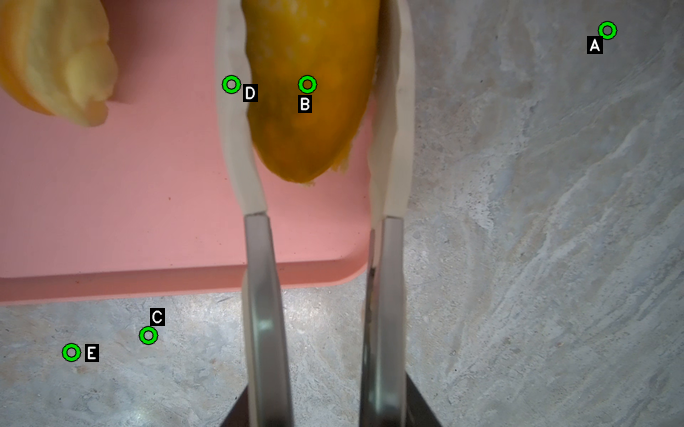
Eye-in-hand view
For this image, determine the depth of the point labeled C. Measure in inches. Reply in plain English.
Roughly 6.6 in from the viewpoint.
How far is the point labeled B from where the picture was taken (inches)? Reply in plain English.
I'd estimate 3.4 in.
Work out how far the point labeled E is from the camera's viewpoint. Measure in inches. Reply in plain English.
Its depth is about 6.7 in.
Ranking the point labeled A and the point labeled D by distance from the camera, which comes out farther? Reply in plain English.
The point labeled A is the more distant one.
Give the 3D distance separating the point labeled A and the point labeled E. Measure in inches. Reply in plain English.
Best guess: 15.1 in.
